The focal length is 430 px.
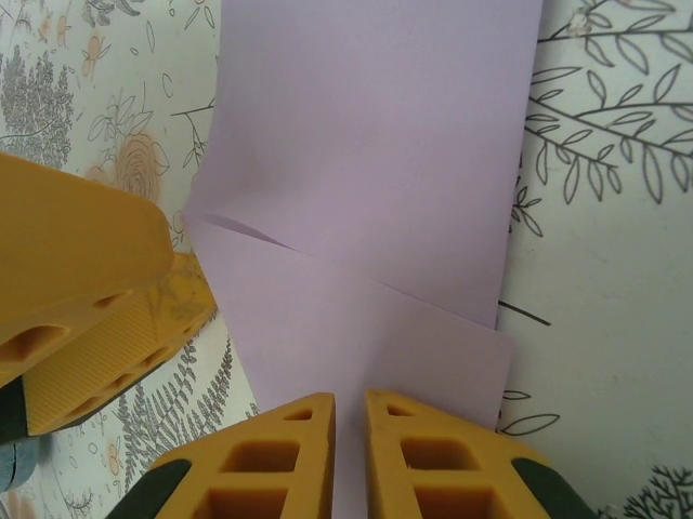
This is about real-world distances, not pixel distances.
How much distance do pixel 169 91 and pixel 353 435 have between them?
131 millimetres

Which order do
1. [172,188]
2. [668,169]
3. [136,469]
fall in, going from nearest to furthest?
1. [668,169]
2. [172,188]
3. [136,469]

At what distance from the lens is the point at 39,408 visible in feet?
0.374

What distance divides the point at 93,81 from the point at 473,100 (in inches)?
7.47

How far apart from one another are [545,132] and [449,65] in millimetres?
24

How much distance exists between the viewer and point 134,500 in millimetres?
55

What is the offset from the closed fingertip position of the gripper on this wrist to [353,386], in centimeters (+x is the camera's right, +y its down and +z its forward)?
(0.1, -0.4, 0.5)

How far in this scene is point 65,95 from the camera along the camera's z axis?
22.0 cm

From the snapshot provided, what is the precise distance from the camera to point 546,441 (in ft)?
0.240

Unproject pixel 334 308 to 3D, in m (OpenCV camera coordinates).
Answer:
(-0.003, 0.012, 0.102)

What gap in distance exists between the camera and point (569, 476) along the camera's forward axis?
7.1 centimetres

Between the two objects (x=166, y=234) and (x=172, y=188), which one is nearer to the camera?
(x=166, y=234)

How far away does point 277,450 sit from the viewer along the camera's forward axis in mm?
72

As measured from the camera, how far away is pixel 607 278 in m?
0.067

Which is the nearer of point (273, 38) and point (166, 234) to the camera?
point (166, 234)

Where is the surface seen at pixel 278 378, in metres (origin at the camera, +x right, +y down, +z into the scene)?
(-0.018, 0.032, 0.115)

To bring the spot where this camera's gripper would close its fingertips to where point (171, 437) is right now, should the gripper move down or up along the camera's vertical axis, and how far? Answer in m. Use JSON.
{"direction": "down", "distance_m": 0.032}

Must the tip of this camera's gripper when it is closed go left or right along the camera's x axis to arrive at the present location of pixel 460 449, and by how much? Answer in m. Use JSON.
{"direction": "right", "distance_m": 0.018}

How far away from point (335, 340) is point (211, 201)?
0.063 metres

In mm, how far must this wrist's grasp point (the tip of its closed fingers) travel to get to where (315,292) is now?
30

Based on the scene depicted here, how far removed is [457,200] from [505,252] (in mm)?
13

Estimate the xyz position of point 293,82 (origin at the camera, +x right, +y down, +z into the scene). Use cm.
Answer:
(-1.4, -4.6, 11.0)

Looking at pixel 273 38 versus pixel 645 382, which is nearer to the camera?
pixel 645 382

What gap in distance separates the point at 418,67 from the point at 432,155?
1.9 centimetres

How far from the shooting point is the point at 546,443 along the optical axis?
73mm

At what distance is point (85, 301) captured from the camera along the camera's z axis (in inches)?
2.88

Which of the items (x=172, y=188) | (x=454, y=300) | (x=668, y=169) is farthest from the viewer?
(x=172, y=188)
